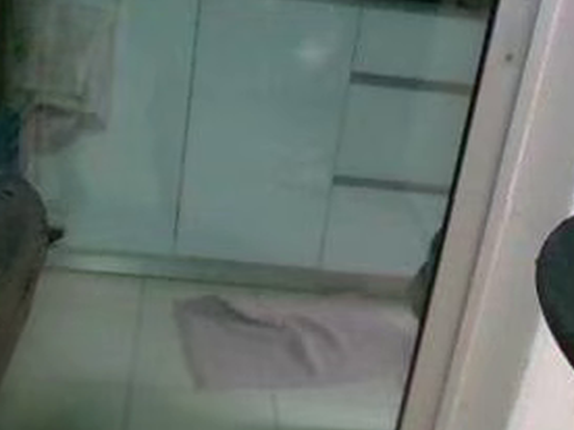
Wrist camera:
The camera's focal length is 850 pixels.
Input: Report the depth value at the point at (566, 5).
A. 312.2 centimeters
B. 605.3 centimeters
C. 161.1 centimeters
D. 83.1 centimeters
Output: D.
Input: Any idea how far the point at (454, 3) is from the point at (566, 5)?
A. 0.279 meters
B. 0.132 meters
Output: B.
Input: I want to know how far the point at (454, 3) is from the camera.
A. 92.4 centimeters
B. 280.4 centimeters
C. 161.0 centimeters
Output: A.
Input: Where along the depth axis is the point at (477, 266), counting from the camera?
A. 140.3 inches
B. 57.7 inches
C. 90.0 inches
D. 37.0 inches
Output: D.
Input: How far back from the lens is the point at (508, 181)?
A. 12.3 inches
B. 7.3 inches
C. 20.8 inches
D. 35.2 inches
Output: D.
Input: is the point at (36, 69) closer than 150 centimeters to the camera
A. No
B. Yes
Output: B.
